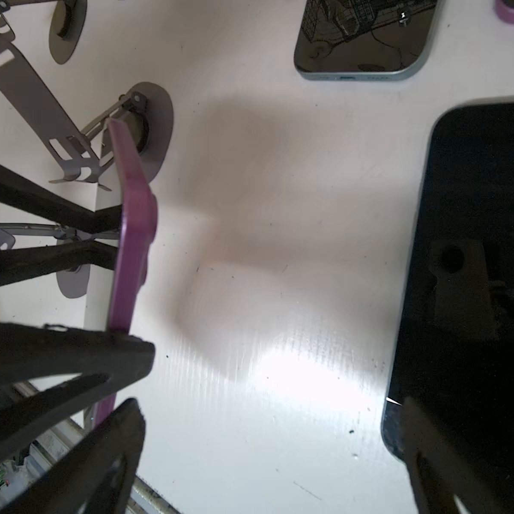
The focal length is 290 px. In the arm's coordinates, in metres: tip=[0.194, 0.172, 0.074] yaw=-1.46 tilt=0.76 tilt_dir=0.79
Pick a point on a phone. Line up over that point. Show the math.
Phone: at (363, 40)
Spot straight below the gripper: (334, 362)
Offset right in the image ≈ 0.022 m
Offset up in the image ≈ 0.155 m
Image right, in the arm's axes = (cos(yaw), sin(yaw)) = (cos(-1.46), sin(-1.46)) = (0.111, -0.994)
Image up, in the arm's axes = (-sin(yaw), cos(yaw)) = (0.994, 0.111)
Move = offset right × image right + offset up × image up = 0.022 × (0.111, -0.994) + 0.155 × (0.994, 0.111) = (0.157, -0.005) m
Target = tip + move = (0.194, 0.172) + (0.157, -0.005) = (0.351, 0.167) m
Distance to move = √(0.157² + (-0.005)²) = 0.157 m
Already lined up (within 0.02 m)? 0.157 ≥ 0.02, so no
